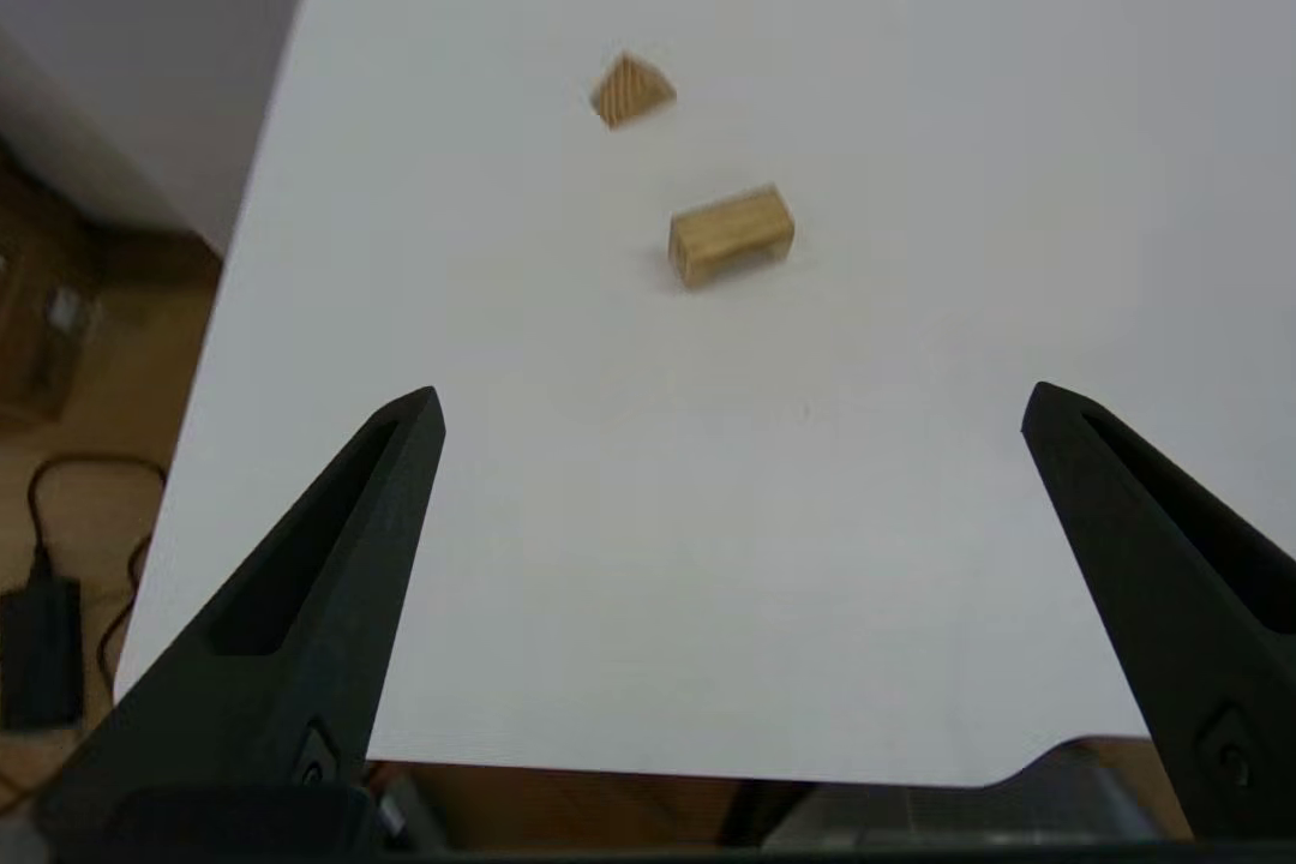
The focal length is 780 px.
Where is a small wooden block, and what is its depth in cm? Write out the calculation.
Position in the image: (738, 229)
Edges: (668, 255), (790, 217)
Size in pixels = √((790 - 668)² + (255 - 217)²) = 128 px
True size ≈ 6.6 cm
Distance = focal length · true size / size in pixels = 780 · 6.6 / 128 = 40.2 cm
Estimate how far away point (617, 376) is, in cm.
40.2
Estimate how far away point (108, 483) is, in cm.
109.0
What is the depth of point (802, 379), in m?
0.408
